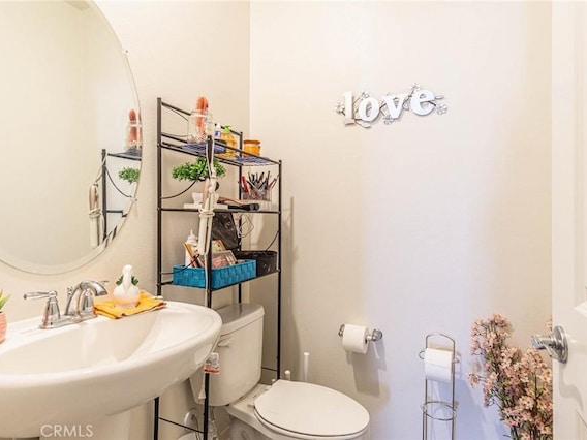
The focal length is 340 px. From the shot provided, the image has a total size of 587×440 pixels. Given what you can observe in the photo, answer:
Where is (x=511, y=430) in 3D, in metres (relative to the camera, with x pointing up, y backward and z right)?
(-0.79, -1.28, 0.82)

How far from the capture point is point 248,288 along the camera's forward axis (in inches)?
75.1

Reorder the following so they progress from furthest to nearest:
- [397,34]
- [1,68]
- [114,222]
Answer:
[397,34]
[114,222]
[1,68]

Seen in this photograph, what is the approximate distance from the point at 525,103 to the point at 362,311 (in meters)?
1.12

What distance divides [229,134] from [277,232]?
61cm

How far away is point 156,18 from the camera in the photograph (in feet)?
4.22

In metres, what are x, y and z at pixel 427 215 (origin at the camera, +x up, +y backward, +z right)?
(0.02, -1.53, 0.60)

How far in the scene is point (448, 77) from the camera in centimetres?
149

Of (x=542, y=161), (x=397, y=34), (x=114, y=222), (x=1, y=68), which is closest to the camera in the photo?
(x=1, y=68)

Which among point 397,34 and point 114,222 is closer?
point 114,222

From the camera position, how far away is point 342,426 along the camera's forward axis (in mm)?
1256

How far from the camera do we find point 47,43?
969mm

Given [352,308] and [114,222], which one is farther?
[352,308]

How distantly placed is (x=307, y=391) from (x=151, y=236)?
94cm

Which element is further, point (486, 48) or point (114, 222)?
point (486, 48)

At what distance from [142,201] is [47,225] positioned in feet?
1.05

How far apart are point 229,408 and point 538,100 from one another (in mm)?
1765

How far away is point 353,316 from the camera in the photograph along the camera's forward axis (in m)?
1.66

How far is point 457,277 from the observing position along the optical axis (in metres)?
1.47

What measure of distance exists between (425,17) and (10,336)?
1874 mm

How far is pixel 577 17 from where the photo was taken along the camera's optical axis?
0.64 metres

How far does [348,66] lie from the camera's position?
5.52 ft

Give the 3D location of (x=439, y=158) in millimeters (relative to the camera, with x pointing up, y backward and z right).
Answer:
(272, -1509, 647)
